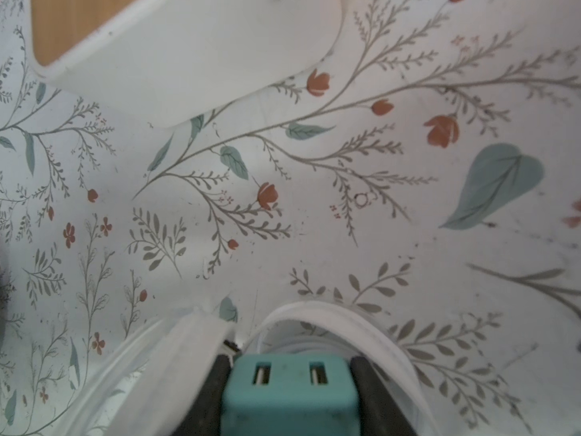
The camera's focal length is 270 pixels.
Output the position of the wooden lid minus the position of the fingertips, along camera axes x right, y forward, z up, in centimetres. -> [-8.6, 0.8, 12.6]
How far is the teal adapter from the fingertips along the camera's axes (x right, y forward, z up)? Express x, y, z in centimetres as the signed offset from the fingertips to it. -> [-0.1, -2.5, 0.2]
